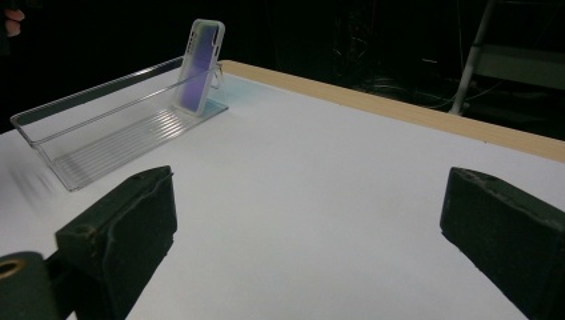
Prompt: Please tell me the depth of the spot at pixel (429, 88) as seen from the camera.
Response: 176.8 centimeters.

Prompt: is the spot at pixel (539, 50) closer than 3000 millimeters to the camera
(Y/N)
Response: Y.

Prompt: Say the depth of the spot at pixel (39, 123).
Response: 37.2 centimeters.

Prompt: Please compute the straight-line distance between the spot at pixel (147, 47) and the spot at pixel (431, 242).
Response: 111.4 centimeters.

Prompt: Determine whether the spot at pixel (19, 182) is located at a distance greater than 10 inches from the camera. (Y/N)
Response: Y.

